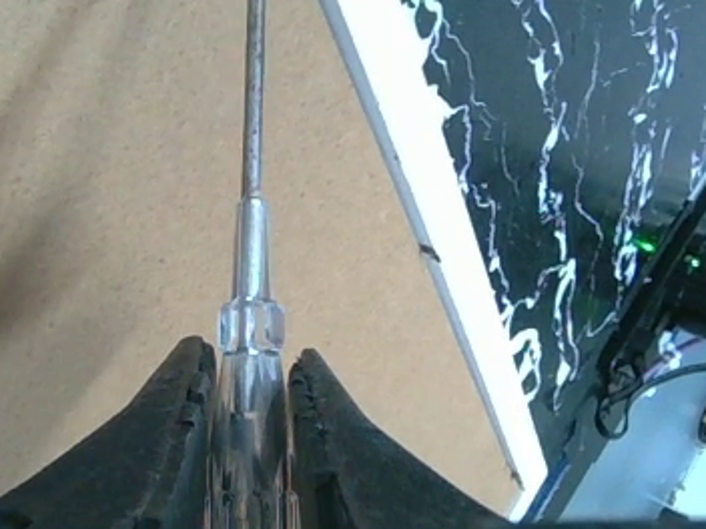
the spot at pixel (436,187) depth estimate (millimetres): 255
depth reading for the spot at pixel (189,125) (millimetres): 168
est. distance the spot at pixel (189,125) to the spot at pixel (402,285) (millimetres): 110
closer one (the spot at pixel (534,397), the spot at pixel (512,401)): spot at pixel (512,401)
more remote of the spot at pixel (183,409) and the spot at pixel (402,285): spot at pixel (402,285)
